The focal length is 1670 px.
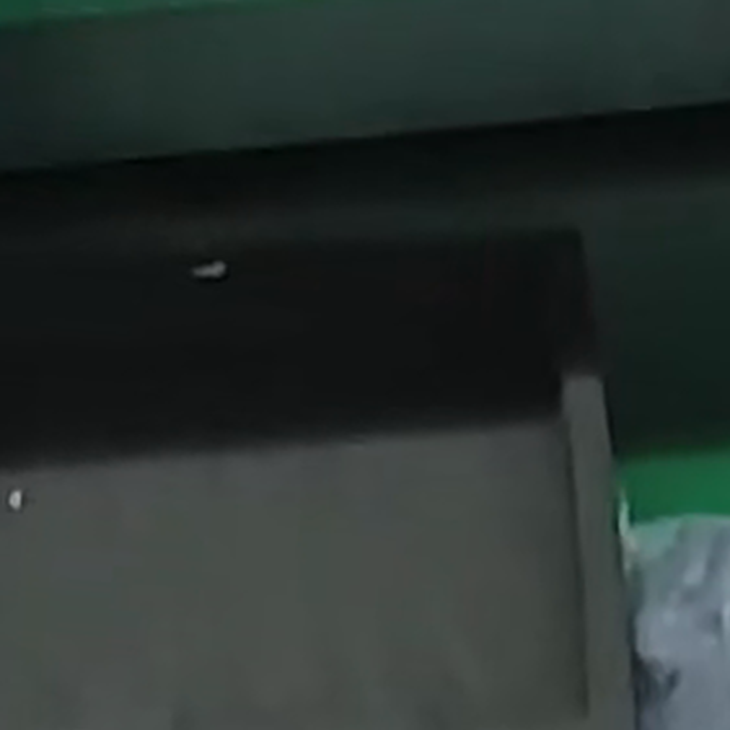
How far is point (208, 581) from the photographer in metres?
0.49

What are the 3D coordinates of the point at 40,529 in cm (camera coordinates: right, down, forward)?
(-10.2, 5.1, 51.9)

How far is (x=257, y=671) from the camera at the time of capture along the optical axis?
45.8 cm

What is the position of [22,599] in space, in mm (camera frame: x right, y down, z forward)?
(-103, 70, 496)

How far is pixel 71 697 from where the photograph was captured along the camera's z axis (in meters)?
0.46

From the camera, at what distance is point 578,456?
0.49 m

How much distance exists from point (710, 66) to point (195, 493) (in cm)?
51.1

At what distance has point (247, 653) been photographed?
1.530 feet

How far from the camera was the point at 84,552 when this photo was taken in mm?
508

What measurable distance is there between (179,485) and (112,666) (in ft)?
0.24

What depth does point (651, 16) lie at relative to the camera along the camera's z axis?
0.93 meters

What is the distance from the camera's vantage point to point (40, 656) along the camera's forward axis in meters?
0.48

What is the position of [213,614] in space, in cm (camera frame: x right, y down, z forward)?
(-4.4, 7.2, 48.2)

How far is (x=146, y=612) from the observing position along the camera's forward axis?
0.48 metres
